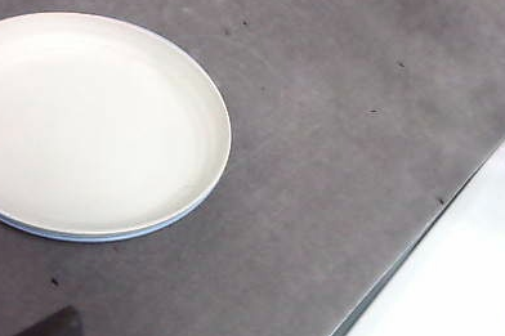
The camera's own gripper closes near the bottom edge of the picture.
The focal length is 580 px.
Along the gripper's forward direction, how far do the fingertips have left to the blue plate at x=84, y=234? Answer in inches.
9.5 in
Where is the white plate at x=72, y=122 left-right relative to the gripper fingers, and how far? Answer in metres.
left by 0.172 m
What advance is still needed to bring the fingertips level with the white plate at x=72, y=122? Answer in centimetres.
32.1 cm
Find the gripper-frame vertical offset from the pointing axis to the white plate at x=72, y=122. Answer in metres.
down by 0.043 m
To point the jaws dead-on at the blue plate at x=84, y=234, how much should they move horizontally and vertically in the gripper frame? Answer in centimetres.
left by 14.2 cm / down by 9.7 cm
